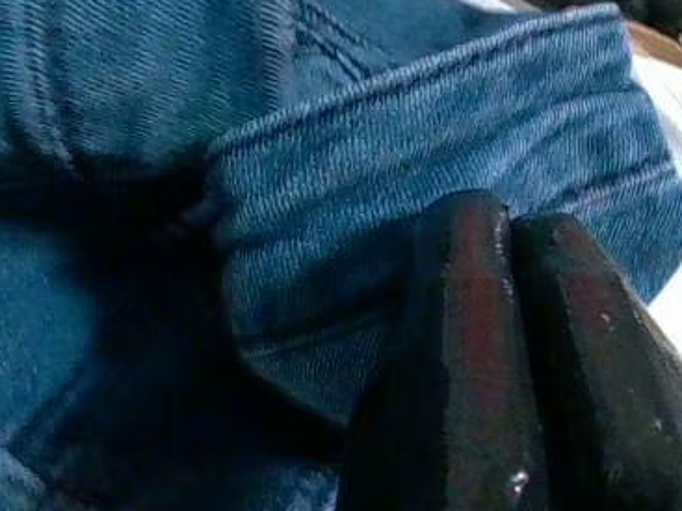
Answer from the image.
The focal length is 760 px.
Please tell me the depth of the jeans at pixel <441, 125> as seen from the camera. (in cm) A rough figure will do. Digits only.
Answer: 11
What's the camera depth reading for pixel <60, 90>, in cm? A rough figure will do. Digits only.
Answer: 11
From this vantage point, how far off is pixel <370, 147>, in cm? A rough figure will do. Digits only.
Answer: 11
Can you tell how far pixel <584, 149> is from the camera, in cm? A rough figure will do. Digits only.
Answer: 12
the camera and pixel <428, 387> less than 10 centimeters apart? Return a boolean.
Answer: true
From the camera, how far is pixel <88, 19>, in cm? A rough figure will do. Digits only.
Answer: 11
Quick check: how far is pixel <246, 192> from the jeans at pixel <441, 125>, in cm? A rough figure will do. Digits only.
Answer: 3
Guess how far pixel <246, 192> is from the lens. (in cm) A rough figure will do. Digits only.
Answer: 11
